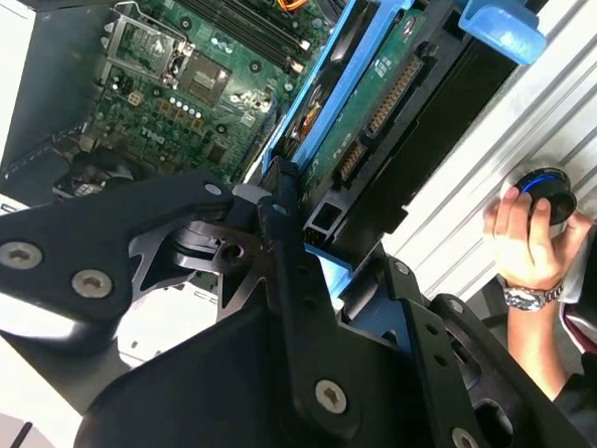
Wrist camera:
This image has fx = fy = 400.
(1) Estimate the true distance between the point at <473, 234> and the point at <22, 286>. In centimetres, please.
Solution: 53.0
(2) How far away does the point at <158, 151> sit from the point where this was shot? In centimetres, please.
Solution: 44.2
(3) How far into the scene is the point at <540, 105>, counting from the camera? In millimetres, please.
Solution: 430
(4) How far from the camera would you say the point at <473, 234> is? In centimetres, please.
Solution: 51.8
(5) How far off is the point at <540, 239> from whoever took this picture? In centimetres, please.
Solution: 43.3
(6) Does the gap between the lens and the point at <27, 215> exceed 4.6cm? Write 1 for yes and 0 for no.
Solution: 1
